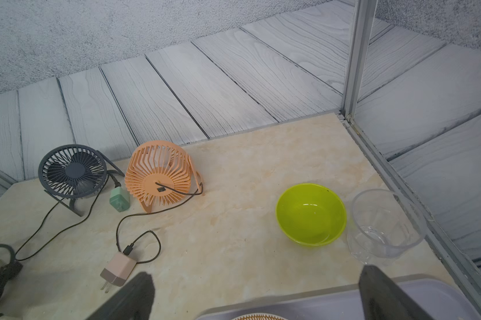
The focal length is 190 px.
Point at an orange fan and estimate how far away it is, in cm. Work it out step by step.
Location: (161, 164)
Edges: (146, 142), (173, 203)
Size in the image = sqrt((173 - 146)^2 + (203 - 142)^2) = 67 px
Physical size ≈ 13.2 cm
Distance = focal length * physical size / size in the image = 190 * 13.2 / 67 = 37.4 cm
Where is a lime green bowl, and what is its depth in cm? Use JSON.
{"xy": [311, 216], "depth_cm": 35.4}
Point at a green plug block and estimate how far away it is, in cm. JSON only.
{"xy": [119, 201], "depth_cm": 45.2}
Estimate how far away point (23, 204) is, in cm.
56.4
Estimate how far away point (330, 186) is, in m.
0.40
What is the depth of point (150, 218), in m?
0.44
